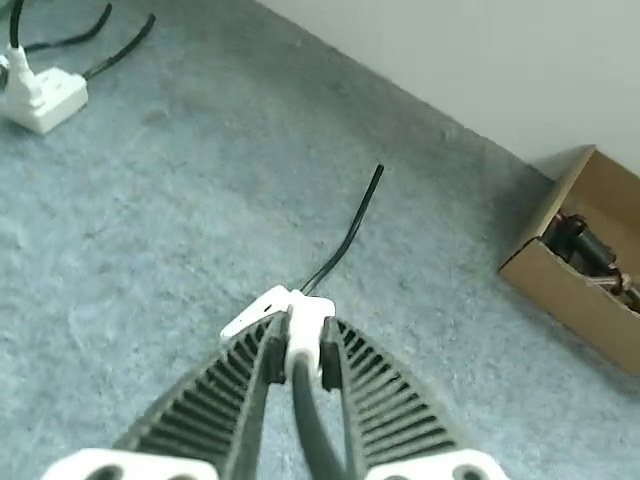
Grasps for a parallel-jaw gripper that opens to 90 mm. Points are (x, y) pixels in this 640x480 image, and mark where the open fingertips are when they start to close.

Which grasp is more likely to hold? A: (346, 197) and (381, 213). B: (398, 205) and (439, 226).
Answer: A

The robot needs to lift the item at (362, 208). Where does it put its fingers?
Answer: [[349, 194], [381, 209]]

